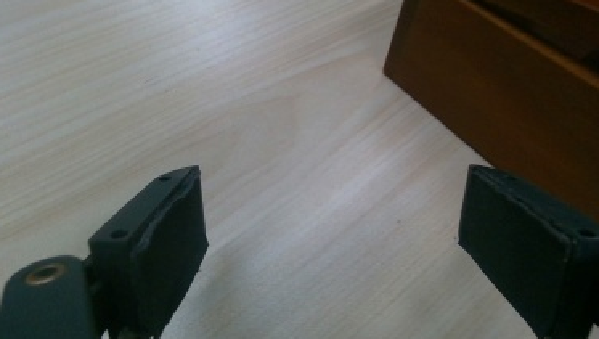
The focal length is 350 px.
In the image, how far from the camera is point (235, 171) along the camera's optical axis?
14.4 centimetres

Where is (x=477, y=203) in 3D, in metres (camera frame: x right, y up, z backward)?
(0.045, -0.009, -0.089)

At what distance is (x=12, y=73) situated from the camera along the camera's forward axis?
0.164 metres

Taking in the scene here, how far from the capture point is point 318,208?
137 millimetres

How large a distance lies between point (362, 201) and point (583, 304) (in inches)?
3.19

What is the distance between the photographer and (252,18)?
7.42 inches

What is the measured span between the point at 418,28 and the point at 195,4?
0.123m

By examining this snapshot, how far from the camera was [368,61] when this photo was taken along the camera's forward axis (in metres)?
0.177

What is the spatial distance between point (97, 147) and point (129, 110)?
0.071ft

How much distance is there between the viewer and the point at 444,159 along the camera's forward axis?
0.488ft

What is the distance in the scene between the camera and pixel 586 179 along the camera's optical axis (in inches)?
4.67

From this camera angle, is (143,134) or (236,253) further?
(143,134)

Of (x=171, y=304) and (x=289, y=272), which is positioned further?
(x=289, y=272)

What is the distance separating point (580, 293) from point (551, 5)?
93 mm

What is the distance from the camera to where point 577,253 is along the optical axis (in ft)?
0.198

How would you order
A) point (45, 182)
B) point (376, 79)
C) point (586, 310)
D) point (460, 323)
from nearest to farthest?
point (586, 310) < point (460, 323) < point (45, 182) < point (376, 79)

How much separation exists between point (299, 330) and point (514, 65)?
4.66 inches

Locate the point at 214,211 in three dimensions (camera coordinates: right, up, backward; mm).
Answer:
(-33, -16, -135)

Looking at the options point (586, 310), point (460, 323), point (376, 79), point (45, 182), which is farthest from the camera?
point (376, 79)

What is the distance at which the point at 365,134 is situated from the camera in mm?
155

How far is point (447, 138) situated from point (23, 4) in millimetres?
233

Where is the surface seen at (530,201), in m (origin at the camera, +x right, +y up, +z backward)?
(0.049, -0.007, -0.074)

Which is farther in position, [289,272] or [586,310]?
[289,272]
